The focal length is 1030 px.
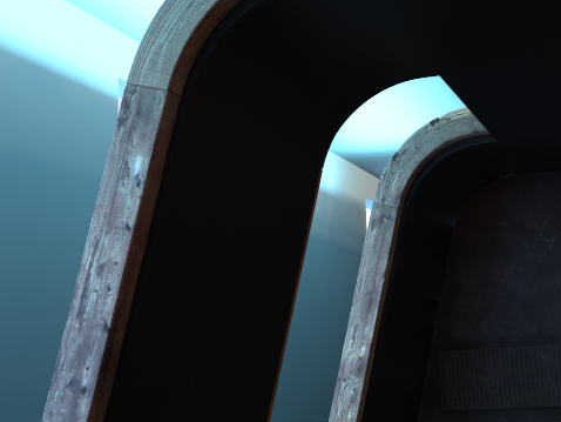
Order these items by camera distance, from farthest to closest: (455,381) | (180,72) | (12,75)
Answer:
(455,381), (12,75), (180,72)

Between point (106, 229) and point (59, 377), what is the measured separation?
1.73 ft

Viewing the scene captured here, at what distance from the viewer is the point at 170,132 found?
12.4 ft

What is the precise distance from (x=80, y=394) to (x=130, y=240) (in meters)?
0.54

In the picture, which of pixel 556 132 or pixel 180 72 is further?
pixel 556 132

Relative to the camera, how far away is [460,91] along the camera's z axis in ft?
17.6

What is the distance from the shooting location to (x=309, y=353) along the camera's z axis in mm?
8454

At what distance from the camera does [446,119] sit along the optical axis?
265 inches

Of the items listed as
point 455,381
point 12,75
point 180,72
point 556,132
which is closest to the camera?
point 180,72

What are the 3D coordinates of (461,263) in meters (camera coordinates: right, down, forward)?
(1.44, 0.41, 8.23)

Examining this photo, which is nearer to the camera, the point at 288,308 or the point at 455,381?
the point at 288,308

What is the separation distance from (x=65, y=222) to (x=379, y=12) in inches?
80.2

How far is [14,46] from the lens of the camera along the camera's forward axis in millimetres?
4893

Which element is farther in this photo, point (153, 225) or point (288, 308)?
point (288, 308)

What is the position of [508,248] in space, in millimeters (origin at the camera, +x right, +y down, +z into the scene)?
(1794, 291, 8111)

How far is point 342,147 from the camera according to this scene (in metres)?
9.29

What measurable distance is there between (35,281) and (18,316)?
209 mm

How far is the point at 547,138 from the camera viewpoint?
6.64 metres

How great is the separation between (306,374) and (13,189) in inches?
160

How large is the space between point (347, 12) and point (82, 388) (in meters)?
1.73

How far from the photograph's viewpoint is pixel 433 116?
8226 millimetres

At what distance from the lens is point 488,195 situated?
8215 millimetres

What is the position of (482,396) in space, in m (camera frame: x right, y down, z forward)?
(1.55, 1.40, 8.04)
